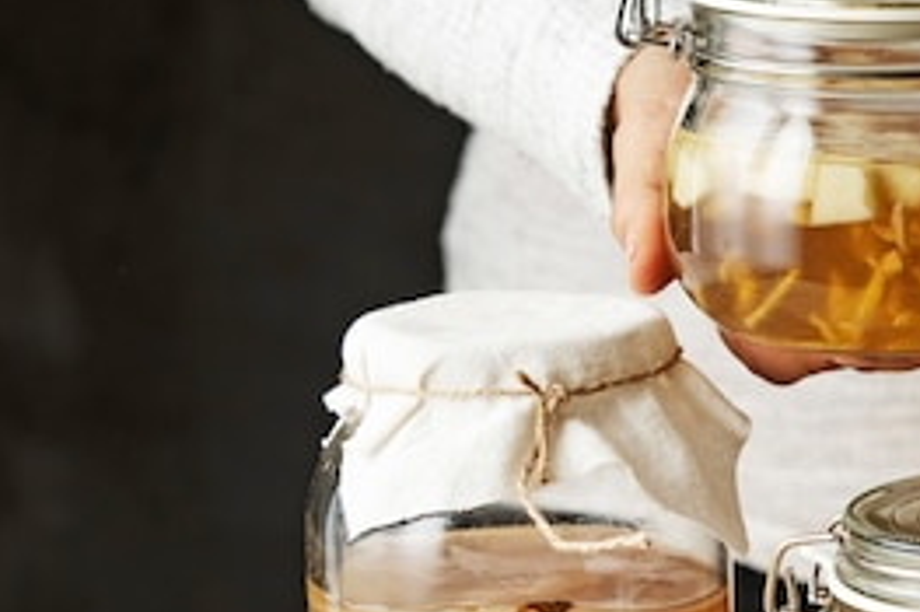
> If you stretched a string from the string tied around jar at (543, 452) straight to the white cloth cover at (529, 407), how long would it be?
Approx. 0.012 meters.
